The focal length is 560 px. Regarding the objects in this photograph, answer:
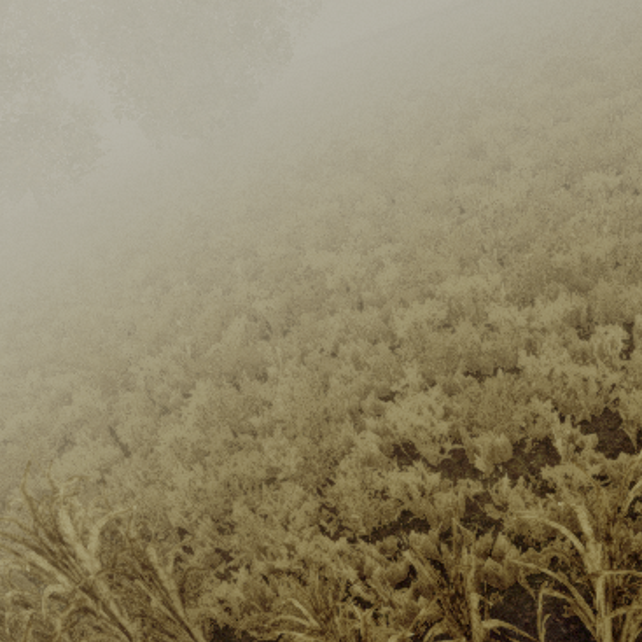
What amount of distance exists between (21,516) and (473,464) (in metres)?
5.16

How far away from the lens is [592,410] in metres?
5.23

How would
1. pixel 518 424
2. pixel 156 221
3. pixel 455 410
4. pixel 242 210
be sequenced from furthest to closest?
pixel 156 221, pixel 242 210, pixel 455 410, pixel 518 424

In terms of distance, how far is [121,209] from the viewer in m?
20.0

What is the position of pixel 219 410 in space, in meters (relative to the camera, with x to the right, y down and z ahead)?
(-1.23, 1.09, 6.57)

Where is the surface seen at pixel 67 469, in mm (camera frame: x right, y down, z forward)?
(-2862, 1688, 5996)

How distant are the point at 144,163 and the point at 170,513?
28.7 meters

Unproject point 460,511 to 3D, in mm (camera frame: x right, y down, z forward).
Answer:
(1166, 1619, 4628)

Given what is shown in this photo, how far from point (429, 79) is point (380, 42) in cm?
2120

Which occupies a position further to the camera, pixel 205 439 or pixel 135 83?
pixel 135 83

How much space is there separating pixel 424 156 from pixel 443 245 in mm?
5987

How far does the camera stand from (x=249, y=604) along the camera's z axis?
429 cm

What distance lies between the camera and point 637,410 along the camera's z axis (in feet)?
14.7

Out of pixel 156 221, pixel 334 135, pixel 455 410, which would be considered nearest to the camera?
pixel 455 410

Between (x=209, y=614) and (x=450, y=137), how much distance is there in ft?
42.0

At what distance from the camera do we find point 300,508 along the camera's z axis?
5107 mm

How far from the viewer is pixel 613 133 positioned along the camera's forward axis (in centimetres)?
1041

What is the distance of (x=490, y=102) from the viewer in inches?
622

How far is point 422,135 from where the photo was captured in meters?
15.0

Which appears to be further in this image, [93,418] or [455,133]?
[455,133]

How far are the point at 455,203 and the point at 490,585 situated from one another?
739 cm

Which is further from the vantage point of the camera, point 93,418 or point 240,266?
point 240,266

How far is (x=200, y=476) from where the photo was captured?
5.63 meters
